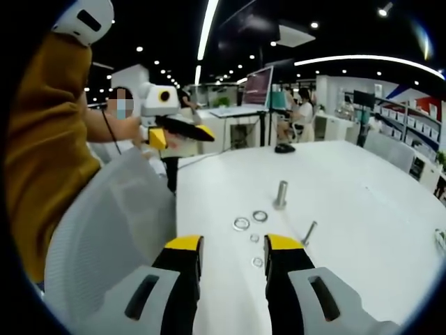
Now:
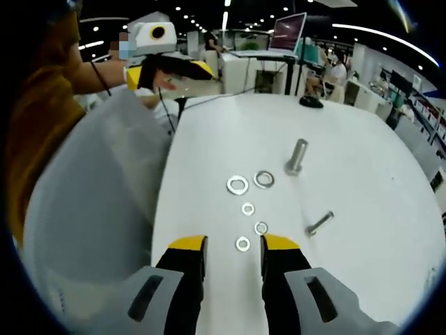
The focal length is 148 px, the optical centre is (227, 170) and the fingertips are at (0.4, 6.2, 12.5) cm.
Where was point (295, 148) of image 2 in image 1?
[279, 188]
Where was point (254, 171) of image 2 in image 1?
[250, 211]
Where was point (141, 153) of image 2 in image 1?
[146, 207]
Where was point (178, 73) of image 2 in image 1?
[182, 134]
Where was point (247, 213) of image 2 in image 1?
[252, 241]
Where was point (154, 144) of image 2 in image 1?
[157, 198]
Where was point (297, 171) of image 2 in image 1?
[284, 205]
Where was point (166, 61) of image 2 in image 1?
[172, 123]
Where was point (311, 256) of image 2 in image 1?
[311, 258]
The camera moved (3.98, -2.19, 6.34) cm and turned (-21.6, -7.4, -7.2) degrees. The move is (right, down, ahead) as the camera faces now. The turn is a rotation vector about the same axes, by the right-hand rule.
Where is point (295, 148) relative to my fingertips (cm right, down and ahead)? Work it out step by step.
Match in image 1: (279, 188)
Lens distortion: small
Without the rotation = (279, 188) rotated by (21.6, 7.4, 7.2) degrees = (304, 139)
Parallax in x = 304 − 295 = 9 px, too small to triangulate
Depth by eye ≈ 21.2 cm
Right of the camera ≈ 10.6 cm
Down from the camera ≈ -3.5 cm
From the fingertips = (right, down, depth) − fingertips = (10.6, -3.5, 21.2) − (0.4, 6.2, 12.5) = (10.2, -9.7, 8.7) cm
Is that point where the fingertips would close? no
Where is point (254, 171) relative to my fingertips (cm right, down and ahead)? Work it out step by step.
Match in image 1: (250, 211)
Lens distortion: small
Without the rotation = (250, 211) rotated by (21.6, 7.4, 7.2) degrees = (267, 158)
Parallax in x = 267 − 254 = 13 px
Pixels from centre = 267 − 227 = 40 px
Depth = (focal length × move right − pixels from centre × move ahead) / parallax = (148 × 3.98 − 40 × 6.34) / 13 = (589.04 − 253.6) / 13 = 335.44 / 13 = 25.8 cm
Right of the camera = (x − centre x) × depth / focal length = (254 − 227) × 25.8 / 148 = 4.7 cm
Down from the camera = (y − centre y) × depth / focal length = (171 − 170) × 25.8 / 148 = 0.2 cm
From the fingertips = (right, down, depth) − fingertips = (4.7, 0.2, 25.8) − (0.4, 6.2, 12.5) = (4.3, -6.0, 13.3) cm
Is that point where the fingertips would close? no
